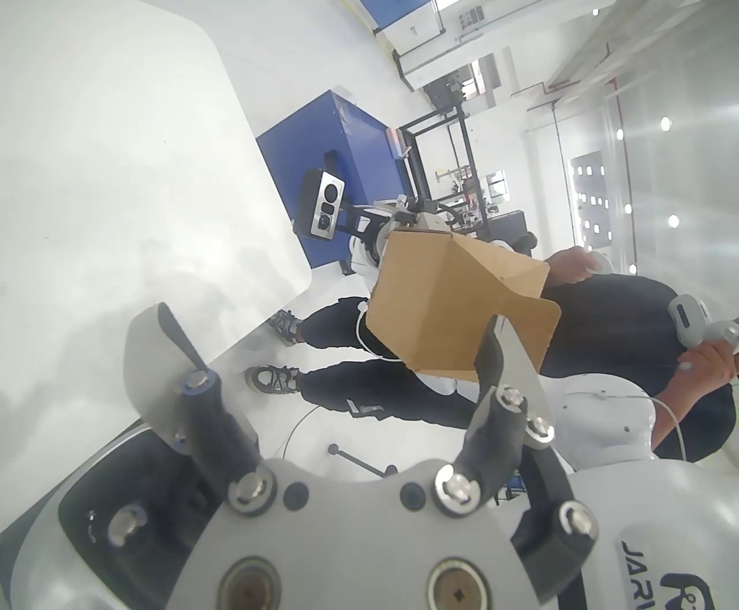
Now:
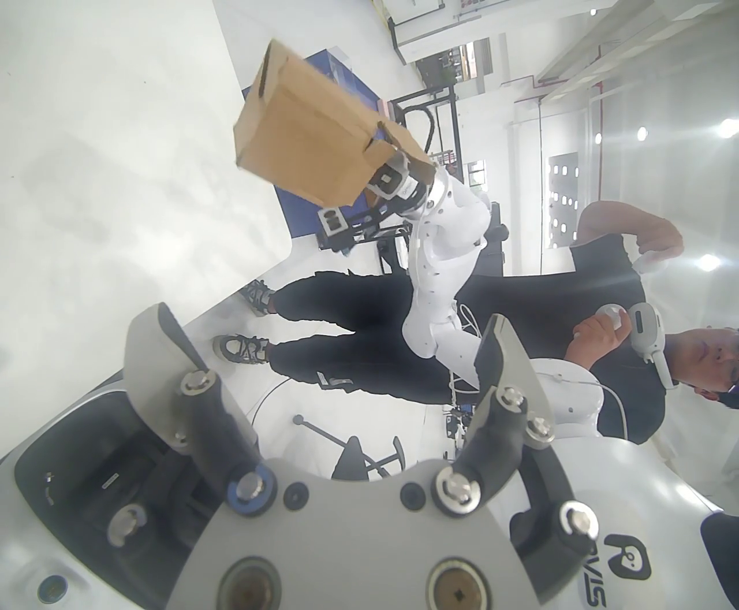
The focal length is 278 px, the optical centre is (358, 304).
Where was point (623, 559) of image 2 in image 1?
[682, 602]
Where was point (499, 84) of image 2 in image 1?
[509, 95]
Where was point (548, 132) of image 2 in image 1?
[566, 135]
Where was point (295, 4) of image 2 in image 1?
[304, 52]
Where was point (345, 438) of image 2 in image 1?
[382, 468]
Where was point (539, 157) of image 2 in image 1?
[560, 161]
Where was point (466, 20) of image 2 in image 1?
[468, 40]
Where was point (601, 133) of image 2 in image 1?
[622, 128]
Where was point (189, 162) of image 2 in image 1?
[209, 209]
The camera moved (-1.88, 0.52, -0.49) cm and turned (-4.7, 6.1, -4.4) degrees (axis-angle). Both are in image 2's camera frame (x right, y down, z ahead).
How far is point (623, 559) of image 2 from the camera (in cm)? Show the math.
Same point in image 1: (682, 602)
Lens distortion: too large to triangulate
Estimated depth: about 17.8 cm
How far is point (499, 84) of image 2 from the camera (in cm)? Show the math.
Same point in image 1: (509, 95)
Lens distortion: too large to triangulate
Estimated depth: about 594.8 cm
